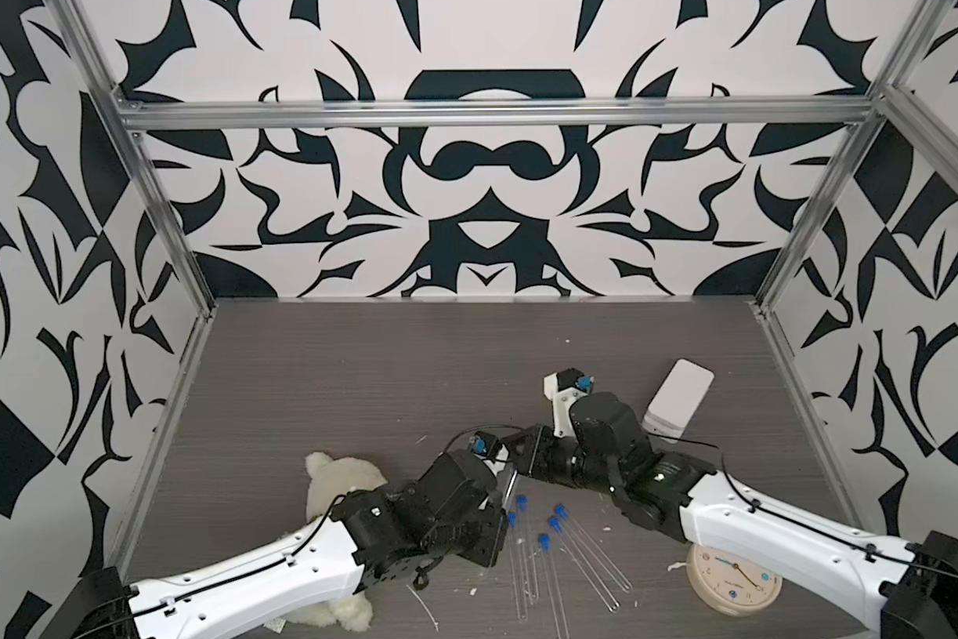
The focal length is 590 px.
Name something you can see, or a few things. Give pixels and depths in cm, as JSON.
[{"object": "white rectangular box", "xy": [684, 387], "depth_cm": 103.6}]
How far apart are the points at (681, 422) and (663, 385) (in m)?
0.078
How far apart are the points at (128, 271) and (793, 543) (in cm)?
102.7
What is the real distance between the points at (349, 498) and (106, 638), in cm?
22.3
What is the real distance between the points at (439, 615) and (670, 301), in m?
0.811
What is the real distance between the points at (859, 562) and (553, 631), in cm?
46.0
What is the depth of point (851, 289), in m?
1.023
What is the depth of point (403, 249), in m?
1.175
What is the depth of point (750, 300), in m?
1.265
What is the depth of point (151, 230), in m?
1.085
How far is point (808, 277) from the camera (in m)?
1.149
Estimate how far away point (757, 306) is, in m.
1.257
